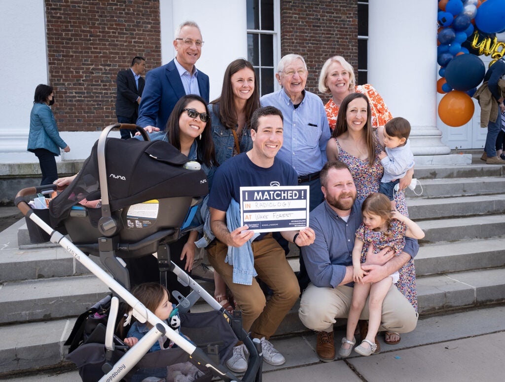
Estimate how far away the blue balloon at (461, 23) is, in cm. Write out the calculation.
Edge pixels: (452, 23), (471, 23)
Real size: about 30.5 cm
Size in pixels = 471 - 452 = 19 px
Focal length: about 410 px
Distance = focal length * real size / size in pixels = 410 * 30.5 / 19 = 658.2 cm
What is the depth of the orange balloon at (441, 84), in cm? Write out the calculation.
Edge pixels: (441, 77), (441, 93)
Real size: about 28.9 cm
Size in pixels = 93 - 77 = 16 px
Distance = focal length * real size / size in pixels = 410 * 28.9 / 16 = 740.6 cm
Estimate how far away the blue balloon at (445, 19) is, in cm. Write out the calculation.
Edge pixels: (437, 18), (454, 18)
Real size: about 27.5 cm
Size in pixels = 454 - 437 = 17 px
Distance = focal length * real size / size in pixels = 410 * 27.5 / 17 = 663.2 cm
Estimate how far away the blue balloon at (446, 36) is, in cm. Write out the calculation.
Edge pixels: (437, 36), (455, 36)
Real size: about 30.4 cm
Size in pixels = 455 - 437 = 18 px
Distance = focal length * real size / size in pixels = 410 * 30.4 / 18 = 692.4 cm
